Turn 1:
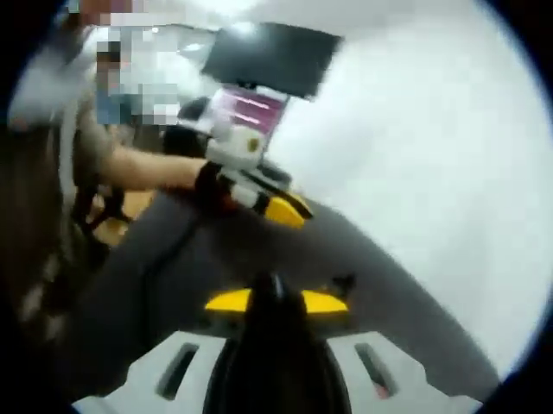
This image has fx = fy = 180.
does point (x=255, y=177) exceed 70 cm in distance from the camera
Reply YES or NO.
NO
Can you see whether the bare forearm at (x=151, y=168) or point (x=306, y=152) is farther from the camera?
point (x=306, y=152)
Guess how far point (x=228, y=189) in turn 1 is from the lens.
24.1 cm
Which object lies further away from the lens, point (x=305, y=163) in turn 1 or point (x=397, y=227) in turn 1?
point (x=305, y=163) in turn 1
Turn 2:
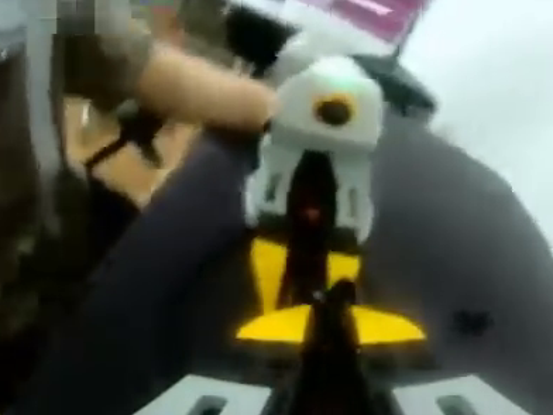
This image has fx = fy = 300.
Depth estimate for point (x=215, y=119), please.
31.3 cm
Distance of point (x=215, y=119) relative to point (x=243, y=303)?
20.9 cm
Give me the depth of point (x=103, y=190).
41.4 cm
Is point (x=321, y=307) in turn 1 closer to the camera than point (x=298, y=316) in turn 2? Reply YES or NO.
YES
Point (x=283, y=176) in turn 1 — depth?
145.6 cm
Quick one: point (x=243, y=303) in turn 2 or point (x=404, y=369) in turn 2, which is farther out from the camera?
point (x=243, y=303) in turn 2
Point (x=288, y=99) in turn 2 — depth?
19.3 cm
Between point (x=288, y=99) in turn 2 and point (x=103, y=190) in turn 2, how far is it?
36.1 cm
